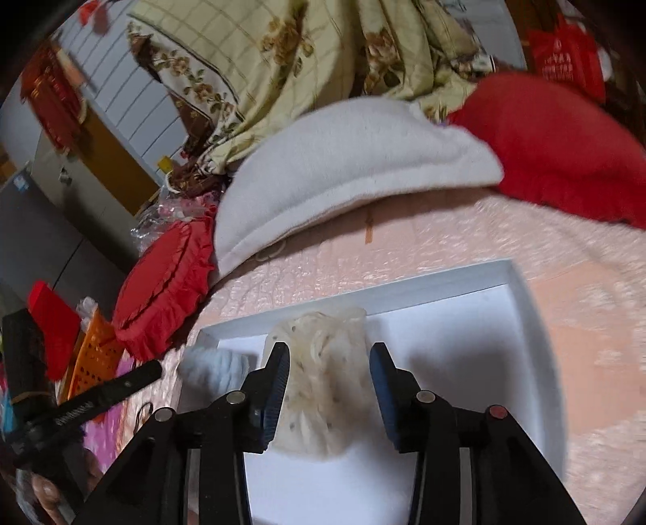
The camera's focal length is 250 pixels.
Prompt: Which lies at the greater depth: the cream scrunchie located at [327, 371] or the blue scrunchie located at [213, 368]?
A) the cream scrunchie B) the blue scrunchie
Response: B

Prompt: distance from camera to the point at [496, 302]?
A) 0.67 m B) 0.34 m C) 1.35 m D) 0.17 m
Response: D

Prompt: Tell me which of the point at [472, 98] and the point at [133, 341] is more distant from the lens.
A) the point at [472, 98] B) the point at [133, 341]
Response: B

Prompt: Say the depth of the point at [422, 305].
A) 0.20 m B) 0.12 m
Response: A

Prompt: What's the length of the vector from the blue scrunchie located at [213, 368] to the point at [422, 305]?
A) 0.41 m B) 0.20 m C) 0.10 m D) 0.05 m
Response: B

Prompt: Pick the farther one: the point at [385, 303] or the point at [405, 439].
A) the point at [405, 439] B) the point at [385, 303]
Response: B

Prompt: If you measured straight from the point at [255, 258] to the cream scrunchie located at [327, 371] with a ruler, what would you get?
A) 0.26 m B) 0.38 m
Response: A

